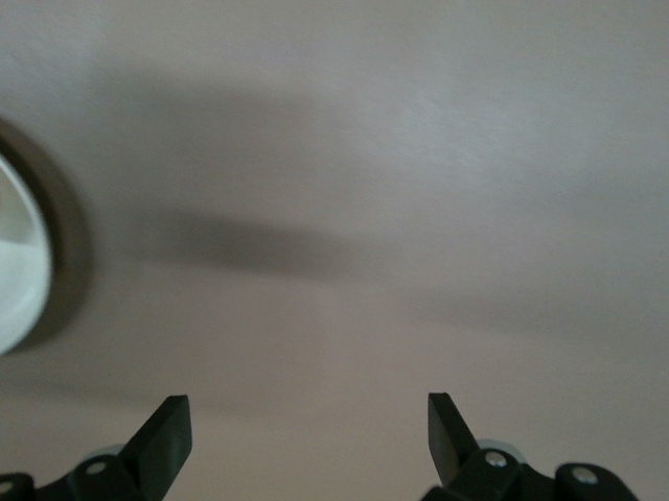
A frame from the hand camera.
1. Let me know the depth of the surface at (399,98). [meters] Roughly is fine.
Roughly 0.29 meters from the viewpoint.
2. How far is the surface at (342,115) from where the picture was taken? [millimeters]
It's about 288 millimeters away.
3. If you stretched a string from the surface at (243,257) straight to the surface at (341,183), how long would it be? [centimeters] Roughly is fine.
About 10 centimeters apart.
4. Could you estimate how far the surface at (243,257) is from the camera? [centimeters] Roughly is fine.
It's 32 centimeters away.
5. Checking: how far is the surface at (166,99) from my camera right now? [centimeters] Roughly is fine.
Its depth is about 28 centimeters.
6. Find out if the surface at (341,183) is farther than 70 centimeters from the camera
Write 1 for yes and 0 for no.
0
